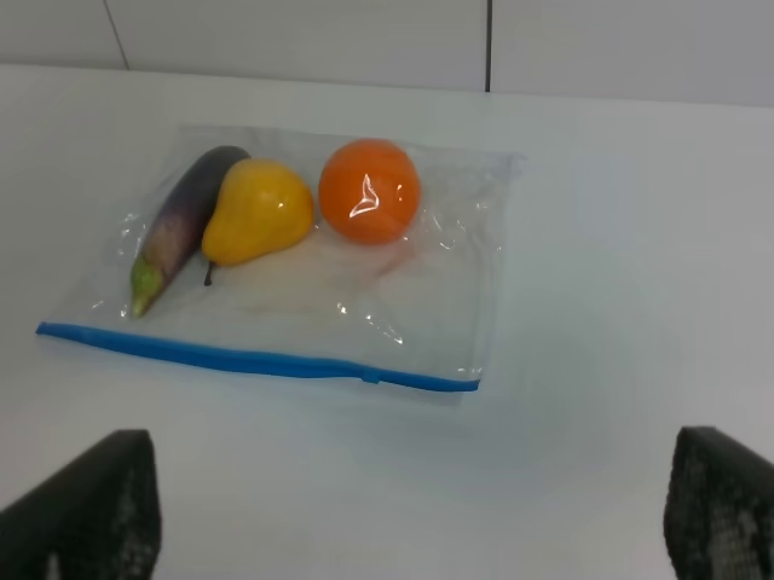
**Moving the purple eggplant near 173,241 which way, left or right, would make it less off-centre in the picture?**
Right.

**Printing this photo line by line beginning at the top, would the yellow fruit near 264,210 start printing earlier than the blue zipper strip near 224,359?**
Yes.

**From the viewpoint of someone looking out from the camera, is the purple eggplant near 173,241 on their left or right?**
Left.

